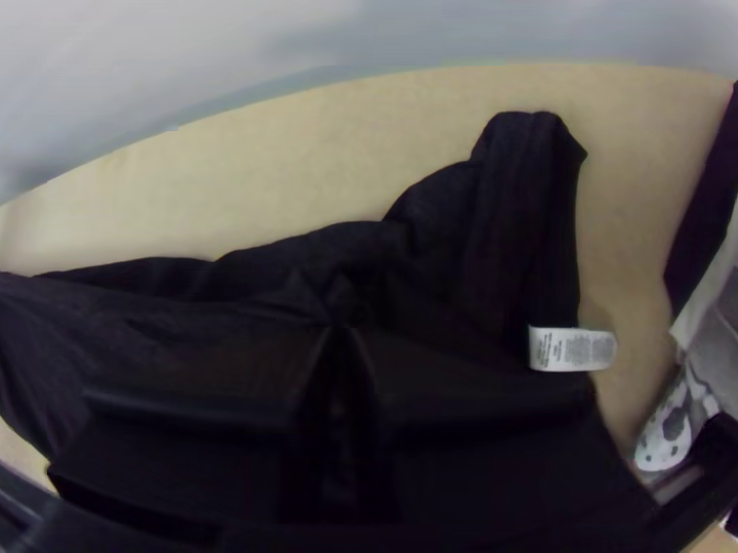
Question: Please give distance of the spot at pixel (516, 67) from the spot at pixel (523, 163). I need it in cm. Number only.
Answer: 9.4

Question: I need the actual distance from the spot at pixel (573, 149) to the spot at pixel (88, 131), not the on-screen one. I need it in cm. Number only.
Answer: 38.5

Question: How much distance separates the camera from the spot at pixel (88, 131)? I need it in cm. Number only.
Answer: 23.9

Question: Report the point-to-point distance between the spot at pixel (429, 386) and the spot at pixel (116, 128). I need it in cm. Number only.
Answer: 34.8

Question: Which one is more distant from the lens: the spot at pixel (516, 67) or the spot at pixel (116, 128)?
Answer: spot at pixel (116, 128)

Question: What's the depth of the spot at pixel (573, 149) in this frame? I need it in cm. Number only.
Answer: 12.0

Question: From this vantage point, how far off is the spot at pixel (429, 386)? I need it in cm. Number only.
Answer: 4.9

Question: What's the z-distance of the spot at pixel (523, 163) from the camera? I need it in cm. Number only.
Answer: 11.7

